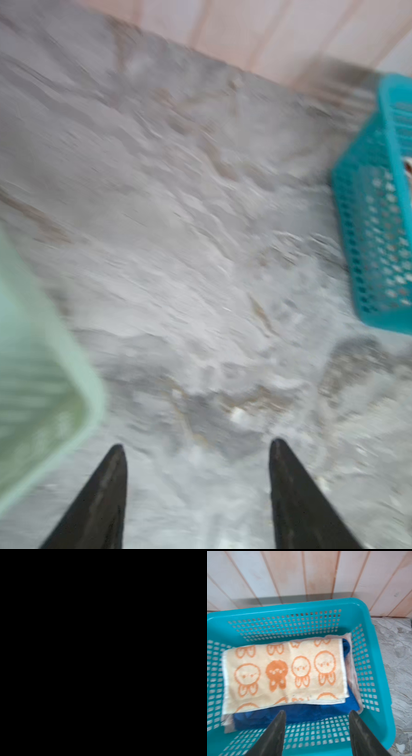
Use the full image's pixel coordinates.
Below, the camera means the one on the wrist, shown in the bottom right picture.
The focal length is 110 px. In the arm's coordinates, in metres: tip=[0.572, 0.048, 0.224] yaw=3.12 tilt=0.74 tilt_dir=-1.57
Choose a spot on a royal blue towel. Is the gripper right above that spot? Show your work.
Royal blue towel: pixel (295, 716)
Going straight down, the gripper lands at: (317, 698)
Error right in the picture ≈ -0.049 m
Error up in the picture ≈ -0.037 m
Picture right, in the arm's axes = (cos(yaw), sin(yaw)) = (cos(3.12), sin(3.12)) = (-1.000, 0.022)
Picture up, in the arm's axes = (-sin(yaw), cos(yaw)) = (-0.022, -1.000)
Move = error right · picture right + error up · picture up = -0.049 · (-1.000, 0.022) + (-0.037) · (-0.022, -1.000) = (0.050, 0.036) m
New position = tip + move = (0.572, 0.048) + (0.050, 0.036) = (0.622, 0.084) m
Distance to move = √(0.050² + 0.036²) = 0.062 m
Lined up (within 0.02 m)? 0.062 ≥ 0.02, so no
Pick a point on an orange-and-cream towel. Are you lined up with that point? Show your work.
Orange-and-cream towel: pixel (285, 673)
Going straight down, the gripper lands at: (317, 698)
Error right in the picture ≈ -0.075 m
Error up in the picture ≈ 0.050 m
Picture right, in the arm's axes = (cos(yaw), sin(yaw)) = (cos(3.12), sin(3.12)) = (-1.000, 0.022)
Picture up, in the arm's axes = (-sin(yaw), cos(yaw)) = (-0.022, -1.000)
Move = error right · picture right + error up · picture up = -0.075 · (-1.000, 0.022) + 0.050 · (-0.022, -1.000) = (0.074, -0.052) m
New position = tip + move = (0.572, 0.048) + (0.074, -0.052) = (0.646, -0.004) m
Distance to move = √(0.074² + (-0.052)²) = 0.090 m
Lined up (within 0.02 m)? 0.090 ≥ 0.02, so no
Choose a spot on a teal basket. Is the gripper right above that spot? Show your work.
Teal basket: pixel (285, 609)
Going straight down, the gripper lands at: (317, 698)
Error right in the picture ≈ -0.063 m
Error up in the picture ≈ 0.165 m
Picture right, in the arm's axes = (cos(yaw), sin(yaw)) = (cos(3.12), sin(3.12)) = (-1.000, 0.022)
Picture up, in the arm's axes = (-sin(yaw), cos(yaw)) = (-0.022, -1.000)
Move = error right · picture right + error up · picture up = -0.063 · (-1.000, 0.022) + 0.165 · (-0.022, -1.000) = (0.059, -0.166) m
New position = tip + move = (0.572, 0.048) + (0.059, -0.166) = (0.631, -0.118) m
Distance to move = √(0.059² + (-0.166)²) = 0.176 m
Lined up (within 0.02 m)? 0.176 ≥ 0.02, so no
